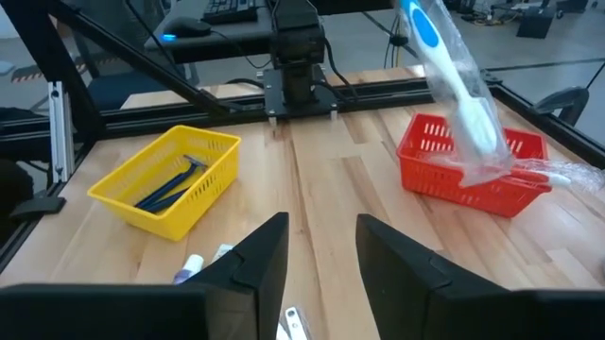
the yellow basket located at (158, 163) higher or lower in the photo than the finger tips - higher
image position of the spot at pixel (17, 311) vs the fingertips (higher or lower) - lower
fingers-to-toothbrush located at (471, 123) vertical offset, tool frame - 22 mm up
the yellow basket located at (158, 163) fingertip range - 361 mm
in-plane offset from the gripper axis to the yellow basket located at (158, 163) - 201 mm to the left and 78 mm down
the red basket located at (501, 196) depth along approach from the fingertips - 201 mm
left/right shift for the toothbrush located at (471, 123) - 83 mm to the right
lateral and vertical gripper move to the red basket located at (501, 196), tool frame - 205 mm to the right and 84 mm down
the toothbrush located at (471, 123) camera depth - 167 mm
